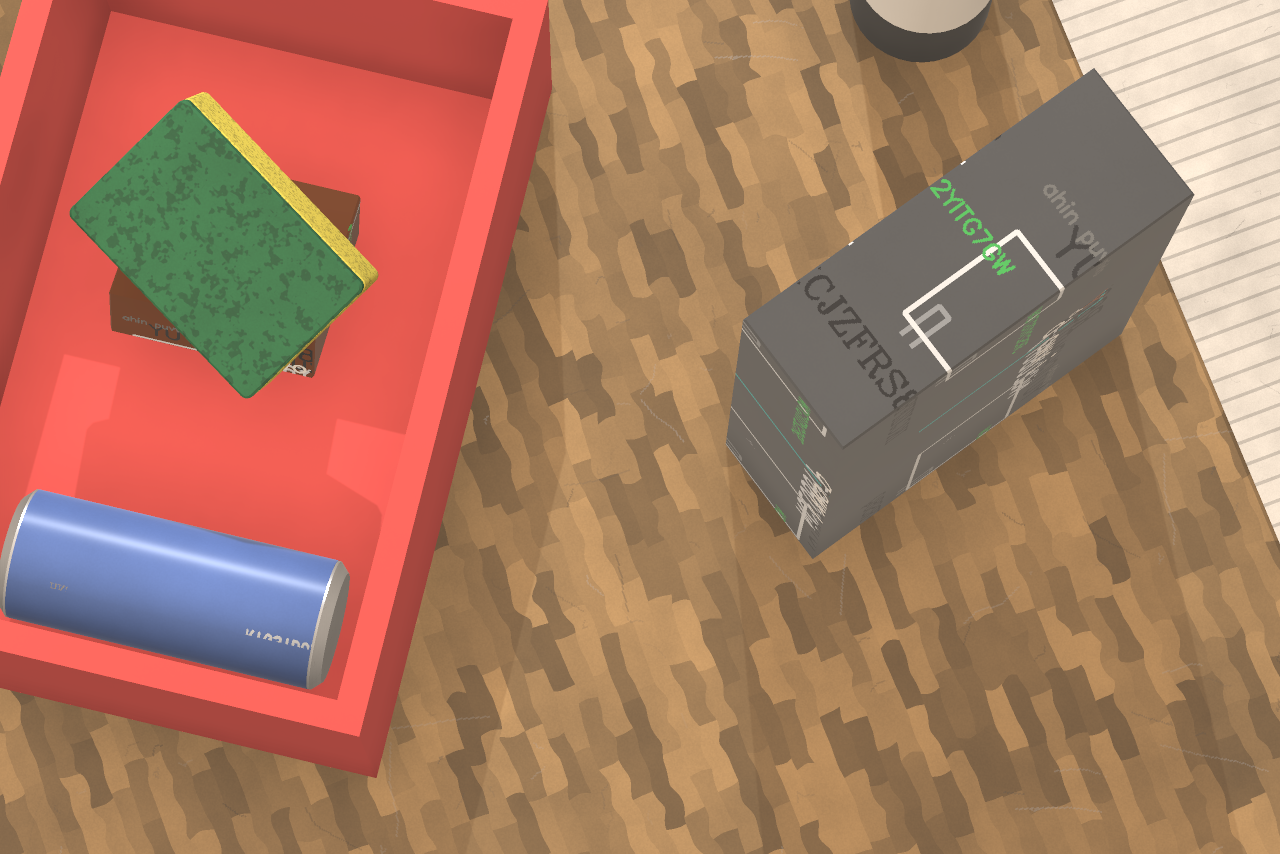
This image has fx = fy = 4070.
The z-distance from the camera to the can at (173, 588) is 1.61 m.
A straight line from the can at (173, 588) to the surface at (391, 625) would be 0.10 m long.
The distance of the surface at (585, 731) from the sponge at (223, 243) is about 0.25 m.
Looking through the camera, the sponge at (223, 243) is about 1.59 m away.
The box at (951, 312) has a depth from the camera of 1.47 m.
